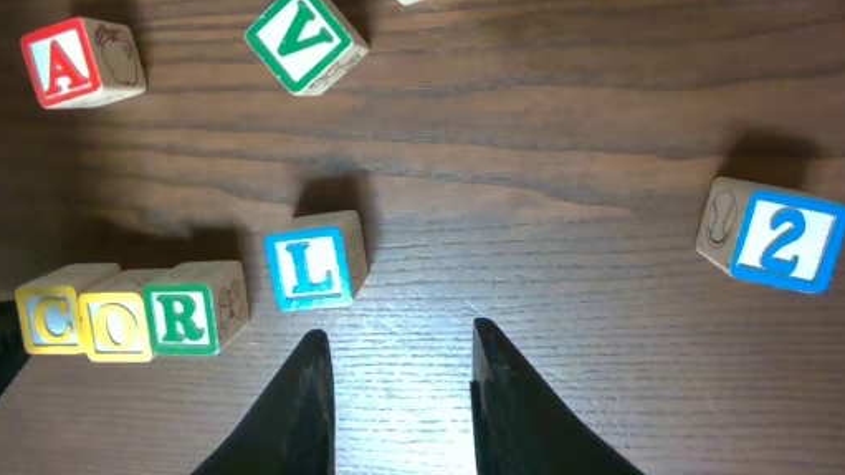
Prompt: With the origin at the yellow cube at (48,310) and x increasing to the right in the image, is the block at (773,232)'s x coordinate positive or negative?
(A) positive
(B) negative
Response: A

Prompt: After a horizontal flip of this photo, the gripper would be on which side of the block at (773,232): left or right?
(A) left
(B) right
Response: B

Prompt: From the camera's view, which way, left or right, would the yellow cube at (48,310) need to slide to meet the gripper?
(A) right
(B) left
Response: A

